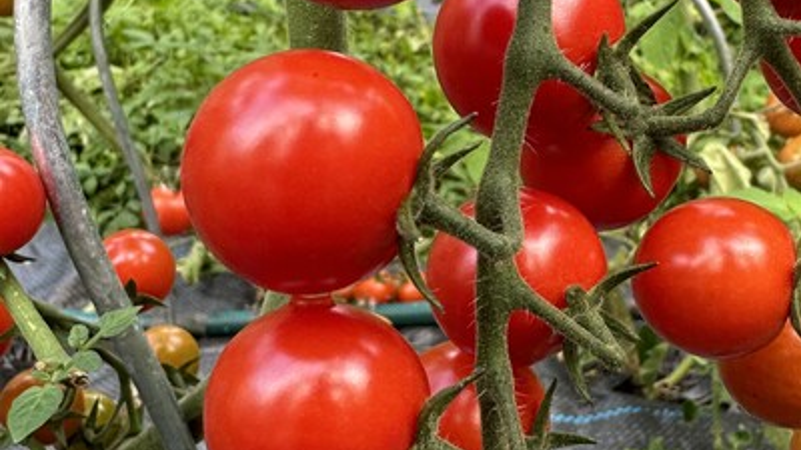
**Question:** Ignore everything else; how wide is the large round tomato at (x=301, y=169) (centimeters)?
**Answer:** 3.1 cm

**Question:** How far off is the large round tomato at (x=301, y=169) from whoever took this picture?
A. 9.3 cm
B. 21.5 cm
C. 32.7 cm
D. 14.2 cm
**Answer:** B.

